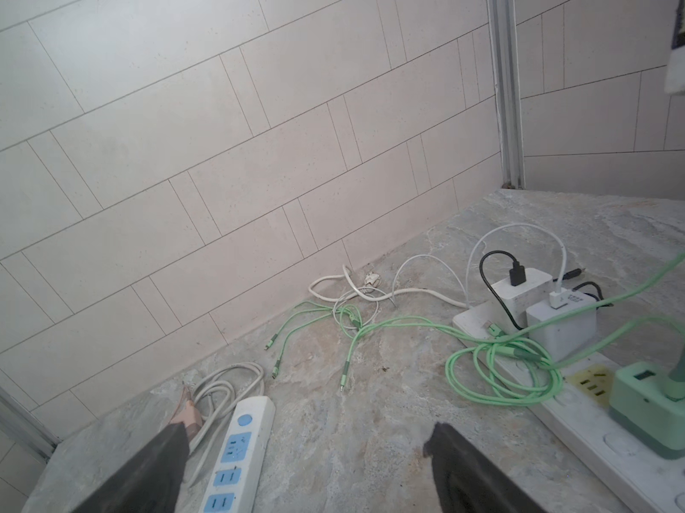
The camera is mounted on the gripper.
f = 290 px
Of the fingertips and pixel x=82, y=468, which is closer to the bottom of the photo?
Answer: pixel x=82, y=468
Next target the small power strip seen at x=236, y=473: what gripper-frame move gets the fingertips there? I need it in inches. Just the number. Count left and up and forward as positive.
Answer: [3.1, -9.5, 4.9]
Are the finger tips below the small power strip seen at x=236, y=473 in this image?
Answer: no
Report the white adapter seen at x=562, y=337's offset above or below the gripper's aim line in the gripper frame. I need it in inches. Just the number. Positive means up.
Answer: -3.8
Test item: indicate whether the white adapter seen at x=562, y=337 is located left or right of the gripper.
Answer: right
